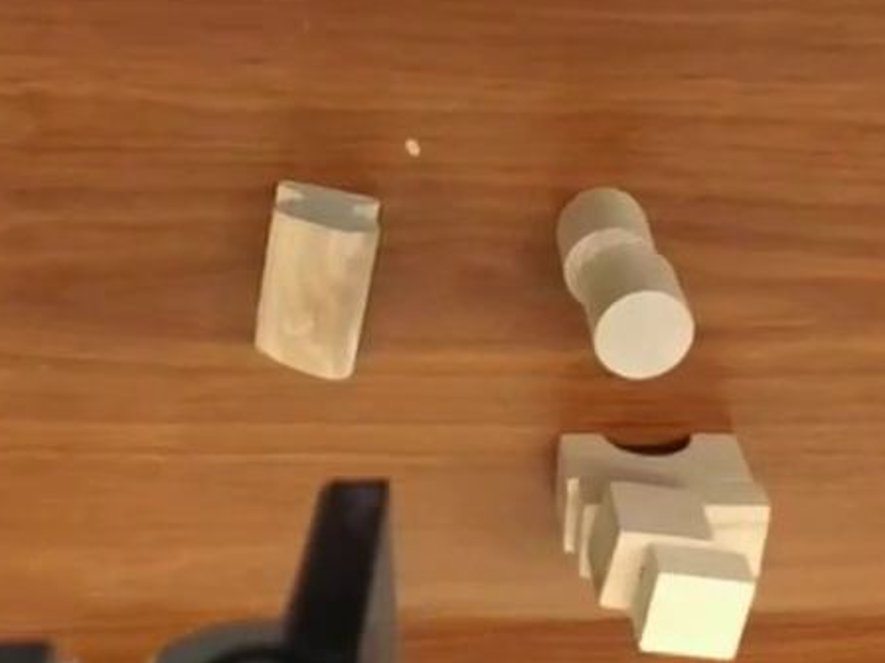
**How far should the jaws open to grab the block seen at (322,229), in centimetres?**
Close to 3.2 centimeters.

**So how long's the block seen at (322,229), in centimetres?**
My estimate is 5.6 centimeters.

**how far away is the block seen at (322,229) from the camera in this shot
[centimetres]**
About 42.5 centimeters from the camera.

